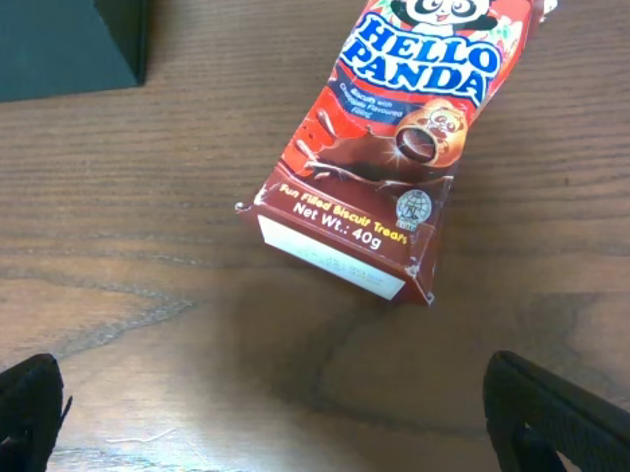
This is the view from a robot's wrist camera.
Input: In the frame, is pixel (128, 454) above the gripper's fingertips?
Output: no
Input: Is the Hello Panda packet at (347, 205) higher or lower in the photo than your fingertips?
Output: higher
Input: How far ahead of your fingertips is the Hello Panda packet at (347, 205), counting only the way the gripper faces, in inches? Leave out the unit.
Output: 2.4
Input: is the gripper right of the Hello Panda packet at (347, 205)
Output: no
